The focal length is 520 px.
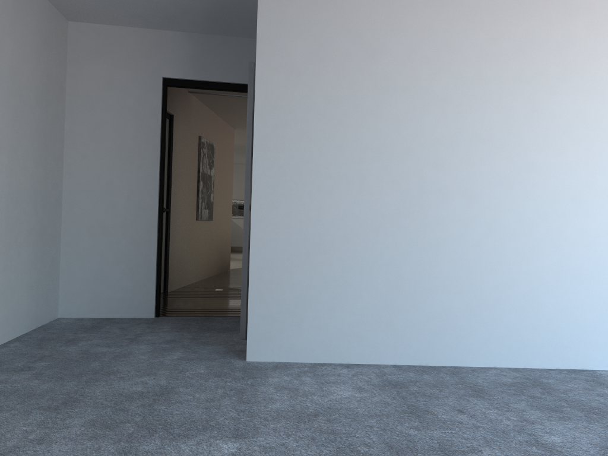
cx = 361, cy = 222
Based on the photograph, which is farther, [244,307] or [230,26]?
[230,26]

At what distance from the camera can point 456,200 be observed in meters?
3.26

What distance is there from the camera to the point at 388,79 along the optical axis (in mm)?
3248

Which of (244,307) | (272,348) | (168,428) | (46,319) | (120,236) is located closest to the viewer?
(168,428)

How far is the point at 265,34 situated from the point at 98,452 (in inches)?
95.5

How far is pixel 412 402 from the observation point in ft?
8.37

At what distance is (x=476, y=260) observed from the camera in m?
3.26

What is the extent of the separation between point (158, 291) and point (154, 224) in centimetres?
58

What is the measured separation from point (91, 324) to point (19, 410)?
1990 mm

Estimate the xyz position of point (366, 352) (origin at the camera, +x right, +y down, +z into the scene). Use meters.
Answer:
(0.03, 0.81, 3.24)

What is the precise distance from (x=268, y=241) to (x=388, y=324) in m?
0.91

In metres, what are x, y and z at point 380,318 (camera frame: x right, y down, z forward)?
(0.12, 0.59, 3.24)

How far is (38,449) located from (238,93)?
5405 millimetres

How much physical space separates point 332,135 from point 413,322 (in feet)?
4.16

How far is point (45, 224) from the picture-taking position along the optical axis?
160 inches

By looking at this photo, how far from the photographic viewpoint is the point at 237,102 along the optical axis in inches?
283

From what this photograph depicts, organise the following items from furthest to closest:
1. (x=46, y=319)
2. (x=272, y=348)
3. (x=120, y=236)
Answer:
(x=120, y=236) > (x=46, y=319) > (x=272, y=348)

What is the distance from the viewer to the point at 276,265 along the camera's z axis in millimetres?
3224

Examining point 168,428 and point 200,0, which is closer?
point 168,428

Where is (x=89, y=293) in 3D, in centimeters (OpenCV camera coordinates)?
(-230, 60, 443)

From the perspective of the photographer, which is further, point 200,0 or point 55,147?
point 55,147

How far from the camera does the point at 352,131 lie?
10.6 ft

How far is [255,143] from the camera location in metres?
3.22
